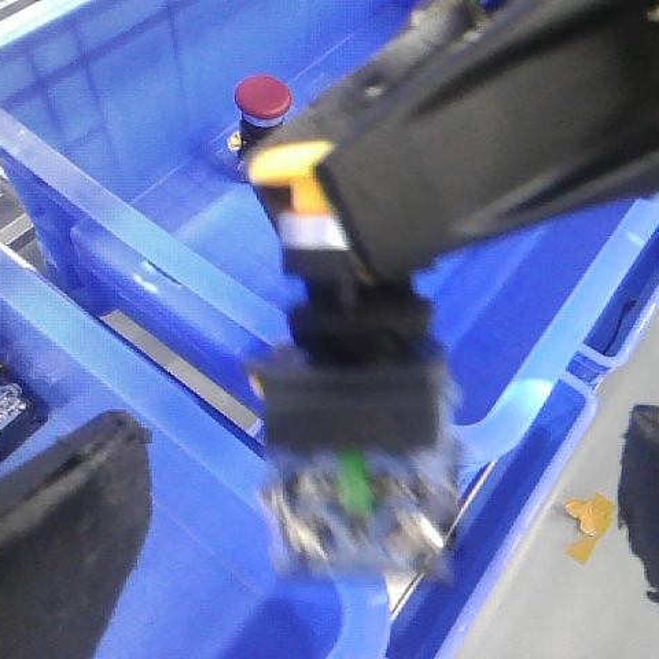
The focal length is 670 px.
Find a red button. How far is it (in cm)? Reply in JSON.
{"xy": [264, 96], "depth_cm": 45.6}
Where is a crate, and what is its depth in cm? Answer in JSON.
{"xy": [203, 596], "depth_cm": 36.6}
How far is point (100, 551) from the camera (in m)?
0.086
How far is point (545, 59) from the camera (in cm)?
10.7
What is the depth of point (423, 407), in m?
0.144
